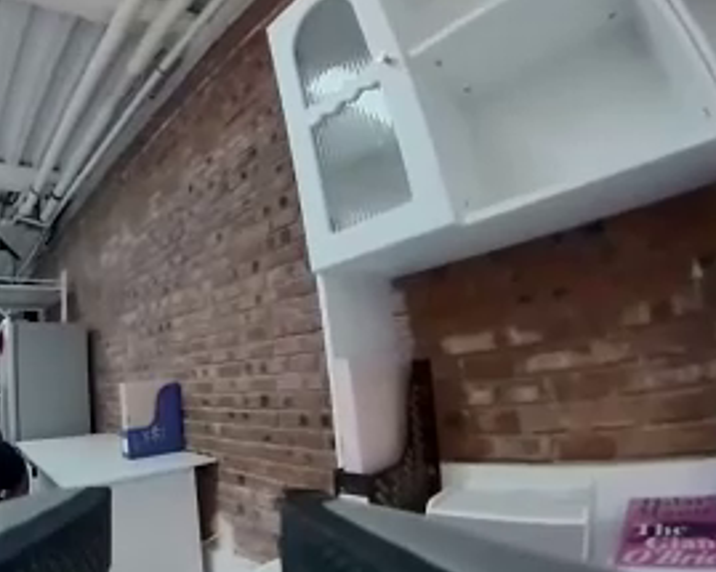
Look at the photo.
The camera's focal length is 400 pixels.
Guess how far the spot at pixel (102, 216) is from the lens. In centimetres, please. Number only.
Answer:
227.6
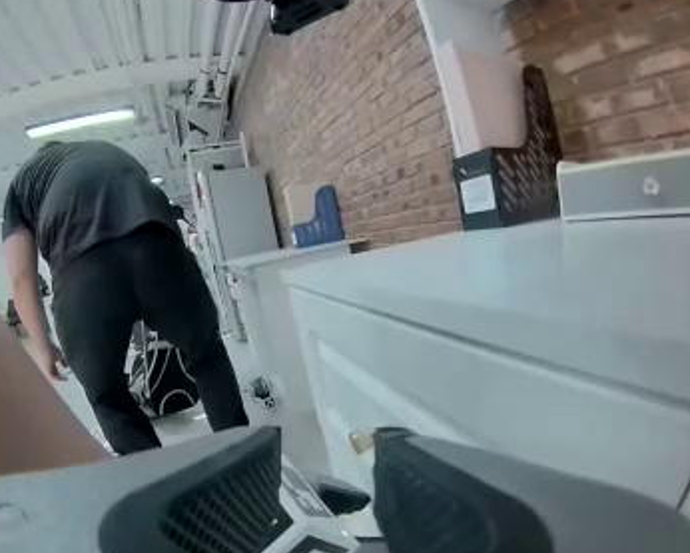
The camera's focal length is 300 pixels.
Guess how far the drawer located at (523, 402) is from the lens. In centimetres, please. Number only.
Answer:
10.0
